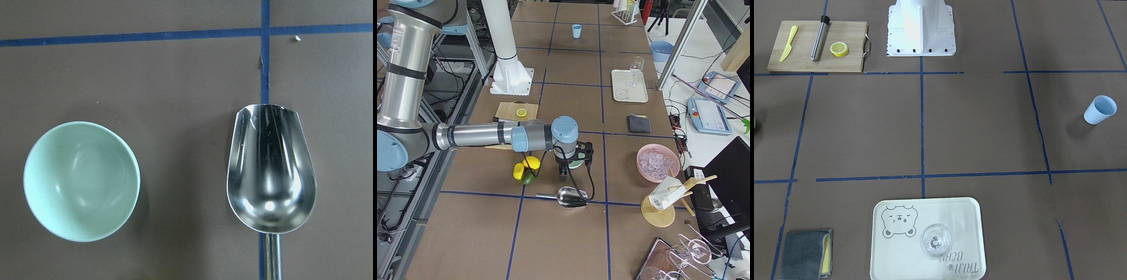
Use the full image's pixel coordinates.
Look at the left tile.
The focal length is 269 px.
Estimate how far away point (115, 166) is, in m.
0.351
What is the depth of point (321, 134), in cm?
32.9
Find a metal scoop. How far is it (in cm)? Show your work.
Location: (271, 174)
Edges: (227, 192), (316, 192)
Apparent size = 316 − 227 = 89 px
True size ≈ 9.9 cm
Depth = focal length × true size ÷ apparent size = 269 × 9.9 ÷ 89 = 29.9 cm
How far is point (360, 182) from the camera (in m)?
0.327
